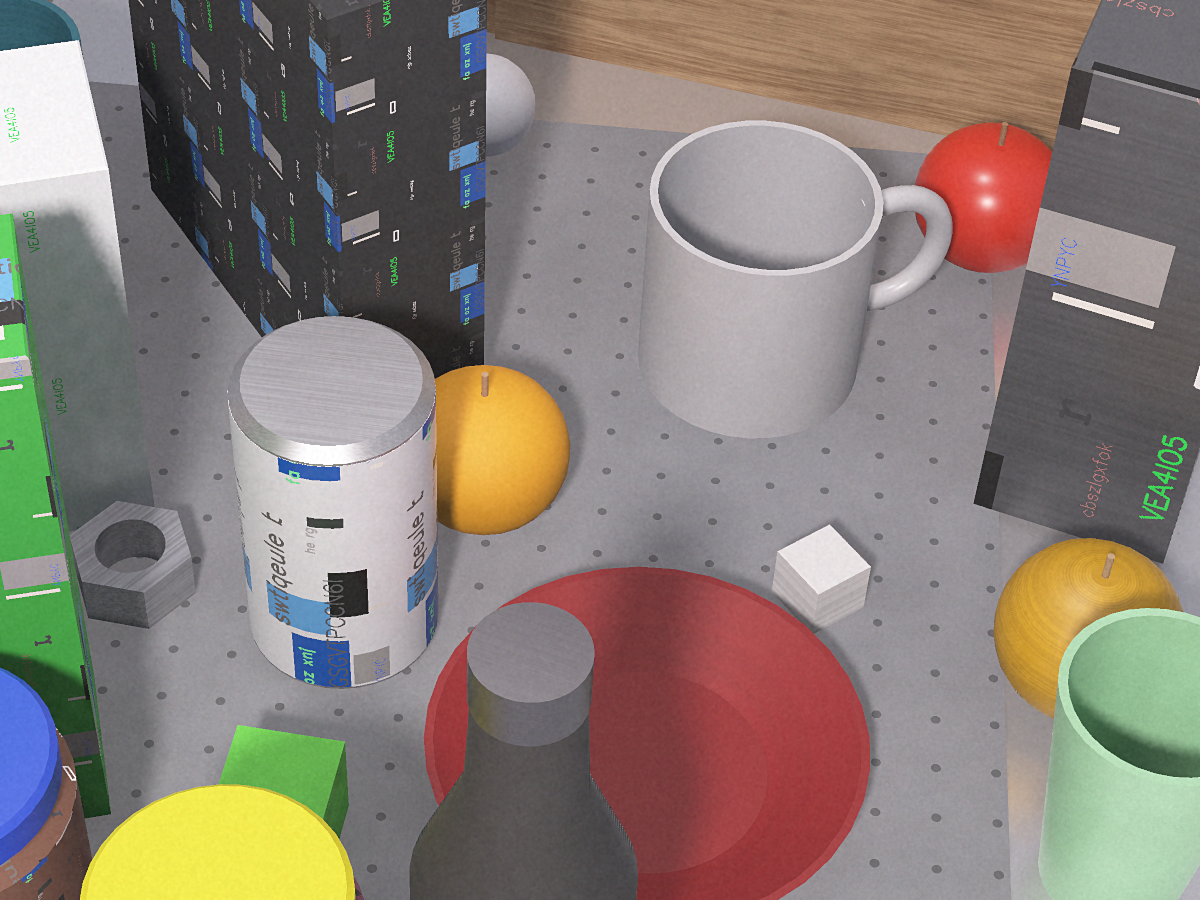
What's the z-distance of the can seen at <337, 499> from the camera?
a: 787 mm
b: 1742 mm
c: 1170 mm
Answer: a
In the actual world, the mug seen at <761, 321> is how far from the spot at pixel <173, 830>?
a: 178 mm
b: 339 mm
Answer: b
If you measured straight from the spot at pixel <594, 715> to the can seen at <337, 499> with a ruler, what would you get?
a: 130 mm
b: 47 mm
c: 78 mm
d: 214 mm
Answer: a
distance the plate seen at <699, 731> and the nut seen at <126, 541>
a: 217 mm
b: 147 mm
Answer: a
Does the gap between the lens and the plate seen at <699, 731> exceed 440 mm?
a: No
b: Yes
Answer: b
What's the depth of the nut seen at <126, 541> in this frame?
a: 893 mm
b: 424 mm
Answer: a
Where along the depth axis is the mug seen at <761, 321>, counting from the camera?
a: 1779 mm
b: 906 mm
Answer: b
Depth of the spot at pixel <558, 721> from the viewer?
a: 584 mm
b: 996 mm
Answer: a
